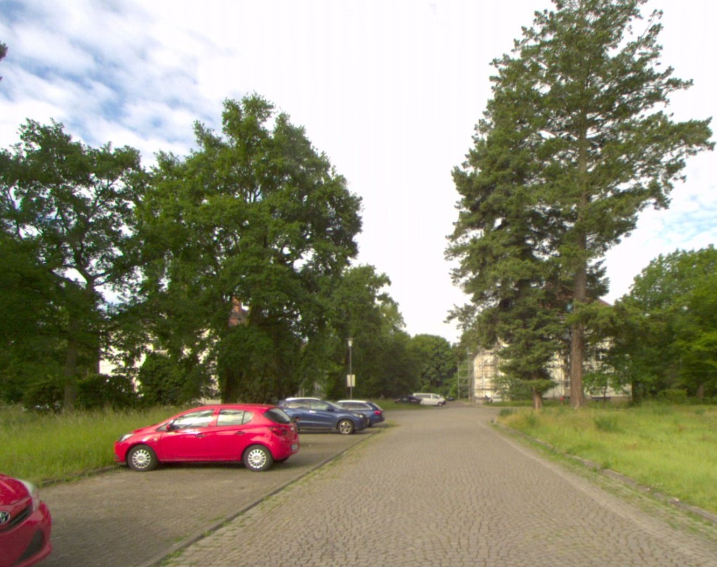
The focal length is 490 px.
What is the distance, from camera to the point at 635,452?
10463 mm

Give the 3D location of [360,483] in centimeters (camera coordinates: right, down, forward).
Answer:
(5, 380, 905)

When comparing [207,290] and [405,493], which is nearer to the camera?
[405,493]

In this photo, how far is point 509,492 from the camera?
7.47 m

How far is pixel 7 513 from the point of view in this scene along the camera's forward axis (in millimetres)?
4506

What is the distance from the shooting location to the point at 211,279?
1756 inches

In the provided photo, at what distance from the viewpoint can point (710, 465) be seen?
325 inches

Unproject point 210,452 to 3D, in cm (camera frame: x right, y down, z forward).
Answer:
(-314, 366, 1079)

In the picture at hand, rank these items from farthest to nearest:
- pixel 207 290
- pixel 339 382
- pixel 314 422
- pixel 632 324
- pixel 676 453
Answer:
pixel 339 382 > pixel 207 290 > pixel 632 324 > pixel 314 422 > pixel 676 453

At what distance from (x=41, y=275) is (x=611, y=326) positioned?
28.6 m

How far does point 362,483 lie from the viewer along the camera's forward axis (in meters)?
9.07

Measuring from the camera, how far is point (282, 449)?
10.7 metres

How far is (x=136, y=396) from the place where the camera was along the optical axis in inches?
1606

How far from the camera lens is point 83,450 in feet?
38.2

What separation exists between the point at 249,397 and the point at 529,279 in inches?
1572

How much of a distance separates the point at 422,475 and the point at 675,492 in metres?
4.80

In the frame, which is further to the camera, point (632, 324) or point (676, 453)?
point (632, 324)

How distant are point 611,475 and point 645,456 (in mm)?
2295

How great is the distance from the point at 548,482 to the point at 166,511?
257 inches

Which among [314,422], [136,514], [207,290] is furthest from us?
[207,290]

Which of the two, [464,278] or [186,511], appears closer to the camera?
[186,511]

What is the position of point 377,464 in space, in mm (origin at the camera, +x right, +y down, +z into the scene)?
(480, 4394, 11586)

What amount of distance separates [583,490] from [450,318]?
3014cm
